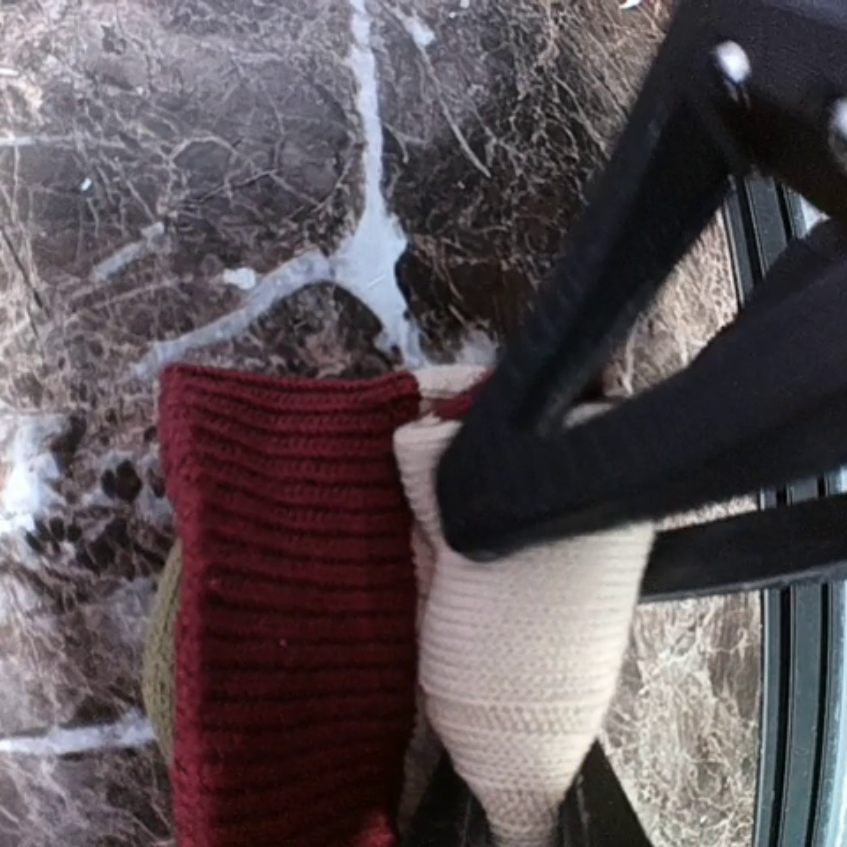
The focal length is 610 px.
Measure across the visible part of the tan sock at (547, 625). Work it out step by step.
Actual size ≈ 2.8 cm
Opposite edges: (421, 639), (630, 617)
Apparent size = sqrt((630 - 421)^2 + (639 - 617)^2) = 210 px
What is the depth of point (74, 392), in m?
0.071
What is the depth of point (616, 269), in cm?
6.7
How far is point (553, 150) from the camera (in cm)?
13.0
